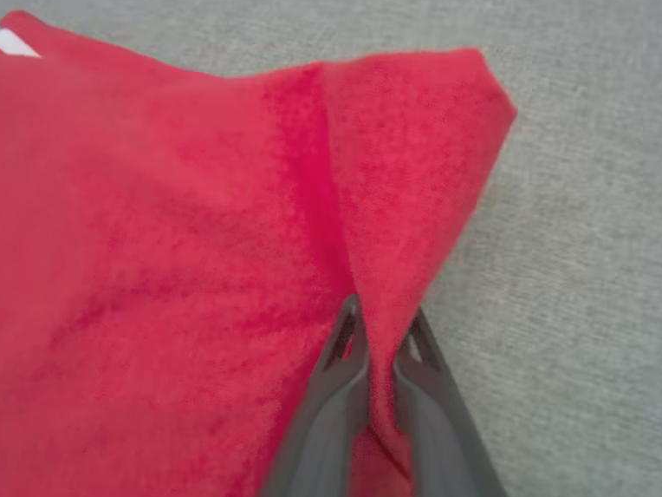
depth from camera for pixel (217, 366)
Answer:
About 10.8 cm.
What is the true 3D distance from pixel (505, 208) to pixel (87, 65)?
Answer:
approx 15.4 cm
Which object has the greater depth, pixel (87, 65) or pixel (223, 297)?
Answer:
Pixel (87, 65), by depth.
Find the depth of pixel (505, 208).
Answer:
It's 12.2 cm away.
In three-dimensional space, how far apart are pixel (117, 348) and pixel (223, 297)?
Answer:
approx 3.0 cm
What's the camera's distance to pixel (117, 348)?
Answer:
The depth is 11.3 cm.
